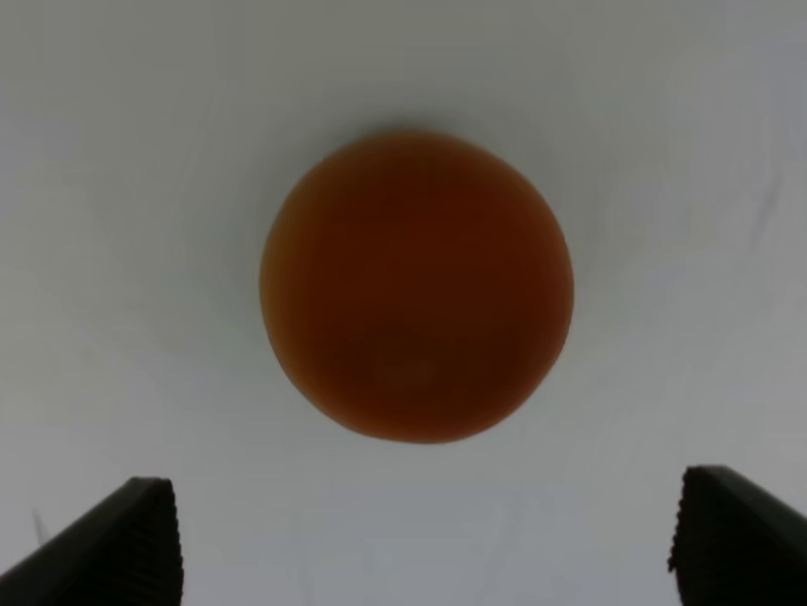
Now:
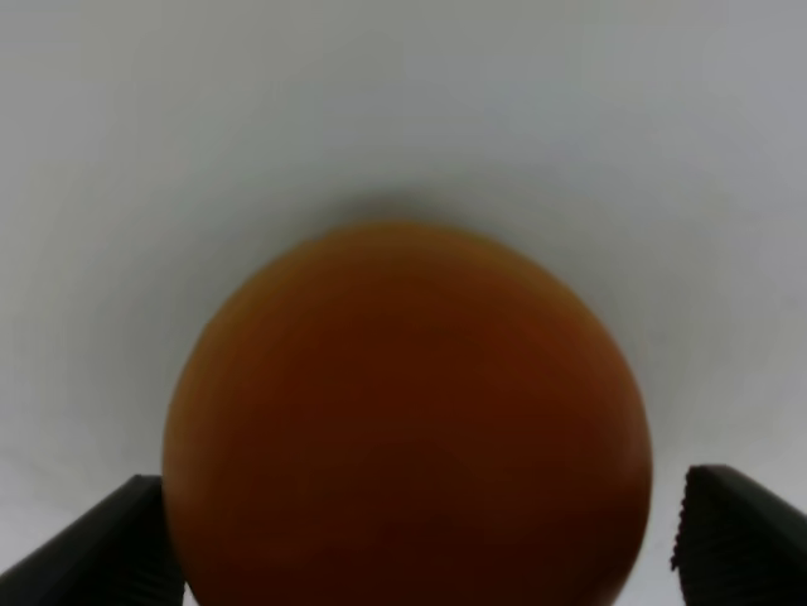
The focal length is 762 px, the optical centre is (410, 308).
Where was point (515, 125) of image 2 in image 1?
[484, 85]
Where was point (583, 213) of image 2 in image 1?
[529, 145]
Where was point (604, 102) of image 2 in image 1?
[541, 71]
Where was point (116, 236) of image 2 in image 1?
[225, 153]
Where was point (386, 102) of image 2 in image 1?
[401, 68]
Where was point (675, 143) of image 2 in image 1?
[587, 99]
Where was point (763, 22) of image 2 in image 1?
[641, 21]
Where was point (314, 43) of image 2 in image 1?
[357, 29]
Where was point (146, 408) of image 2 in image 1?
[237, 273]
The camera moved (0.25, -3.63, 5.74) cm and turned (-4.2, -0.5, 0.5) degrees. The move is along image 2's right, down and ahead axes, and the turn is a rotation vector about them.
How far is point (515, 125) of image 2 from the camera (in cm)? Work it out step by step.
In image 1: (484, 85)
Lens distortion: small
With the camera's turn undone = (484, 85) rotated by (4.2, 0.5, -0.5) degrees = (490, 22)
Parallax in y = 22 - 125 = -103 px
Pixels from centre = 22 - 308 = -286 px
Depth = (focal length * move down - pixels from centre * move ahead) / parallax = (762 * (-3.63) - (-286) * 5.74) / (-103) = (-2766.06 - (-1641.64)) / (-103) = -1124.42 / (-103) = 10.9 cm
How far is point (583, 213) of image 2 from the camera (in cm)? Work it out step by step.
In image 1: (529, 145)
Lens distortion: small
With the camera's turn undone = (529, 145) rotated by (4.2, 0.5, -0.5) degrees = (536, 84)
Parallax in y = 84 - 213 = -129 px
Pixels from centre = 84 - 308 = -224 px
Depth = (focal length * move down - pixels from centre * move ahead) / parallax = (762 * (-3.63) - (-224) * 5.74) / (-129) = (-2766.06 - (-1285.76)) / (-129) = -1480.3 / (-129) = 11.5 cm
